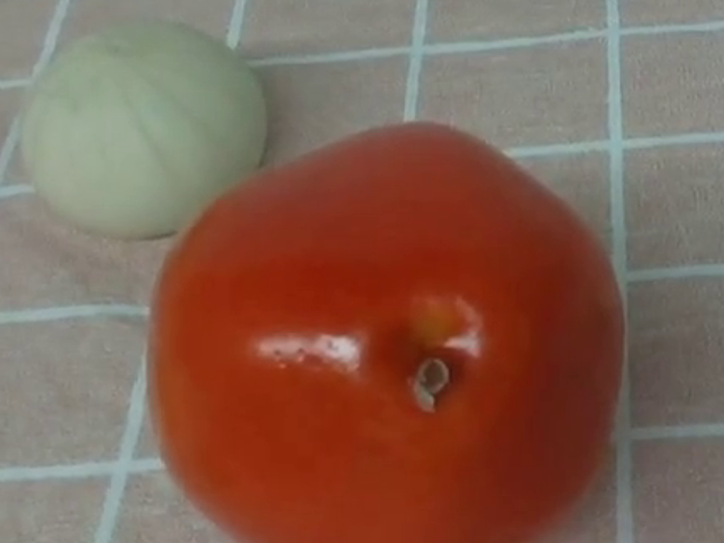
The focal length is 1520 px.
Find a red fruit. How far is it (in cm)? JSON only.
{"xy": [388, 310], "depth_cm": 22.8}
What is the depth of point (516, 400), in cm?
23.1
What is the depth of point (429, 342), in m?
0.229
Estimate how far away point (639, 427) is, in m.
0.291
